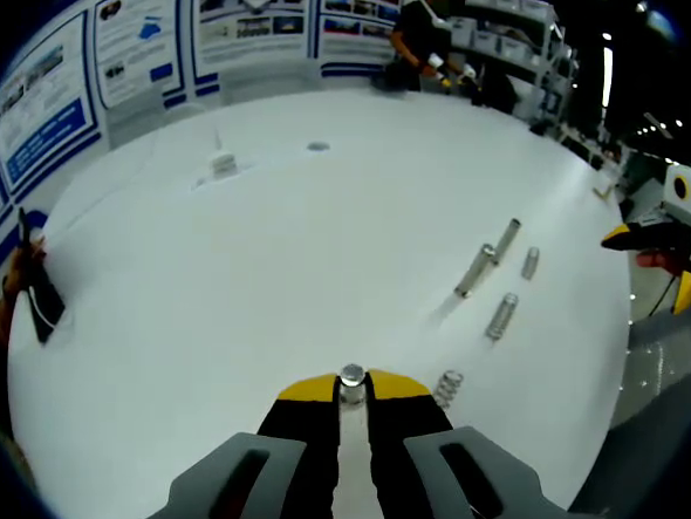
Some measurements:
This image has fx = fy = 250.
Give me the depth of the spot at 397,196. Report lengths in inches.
12.5 in, roughly.
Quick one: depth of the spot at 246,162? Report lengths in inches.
14.5 in.
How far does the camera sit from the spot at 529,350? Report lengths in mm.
It's roughly 172 mm from the lens.
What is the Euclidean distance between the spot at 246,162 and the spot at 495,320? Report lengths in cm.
Straight line: 41.0 cm.
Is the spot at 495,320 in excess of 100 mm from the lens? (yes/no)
Yes
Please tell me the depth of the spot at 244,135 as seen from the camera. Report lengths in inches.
Roughly 18.1 in from the viewpoint.
